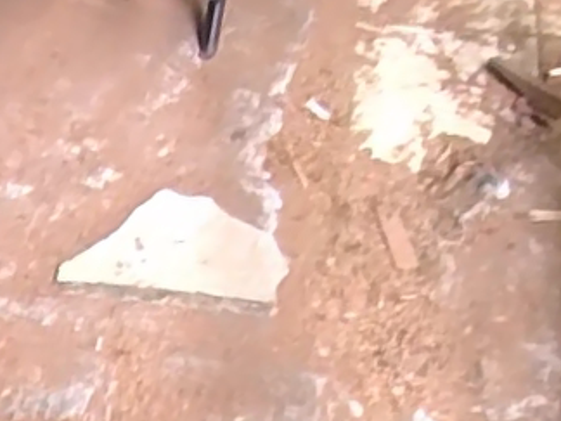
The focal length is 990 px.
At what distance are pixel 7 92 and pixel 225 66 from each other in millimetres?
231

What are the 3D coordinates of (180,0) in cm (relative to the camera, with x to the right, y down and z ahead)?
(-10.9, -22.8, 108.1)

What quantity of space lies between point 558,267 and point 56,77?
1.750ft

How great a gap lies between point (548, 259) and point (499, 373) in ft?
0.468

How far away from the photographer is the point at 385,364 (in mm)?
894

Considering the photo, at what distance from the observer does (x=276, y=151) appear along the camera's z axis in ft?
3.376

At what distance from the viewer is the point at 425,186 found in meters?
1.032

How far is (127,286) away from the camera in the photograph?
2.908 ft

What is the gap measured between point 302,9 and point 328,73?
85 mm

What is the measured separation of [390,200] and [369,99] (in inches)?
5.20

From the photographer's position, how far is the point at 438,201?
3.334 ft

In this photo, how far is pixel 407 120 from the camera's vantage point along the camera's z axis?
107.7 cm

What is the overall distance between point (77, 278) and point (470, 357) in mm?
361

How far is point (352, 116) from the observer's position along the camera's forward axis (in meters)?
1.071

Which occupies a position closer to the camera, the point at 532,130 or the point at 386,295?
the point at 386,295

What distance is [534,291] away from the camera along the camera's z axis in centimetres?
94.8

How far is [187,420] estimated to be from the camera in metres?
0.833

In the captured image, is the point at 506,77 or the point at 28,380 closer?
the point at 28,380

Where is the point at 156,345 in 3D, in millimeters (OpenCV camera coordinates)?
(-109, 119, 863)

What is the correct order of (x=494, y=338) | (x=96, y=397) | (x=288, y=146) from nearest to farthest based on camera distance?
(x=96, y=397) → (x=494, y=338) → (x=288, y=146)

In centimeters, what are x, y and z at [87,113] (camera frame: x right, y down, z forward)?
(-19.8, -10.0, 100.6)

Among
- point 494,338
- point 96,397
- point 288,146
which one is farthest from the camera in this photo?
point 288,146

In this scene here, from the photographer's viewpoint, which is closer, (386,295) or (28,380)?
(28,380)
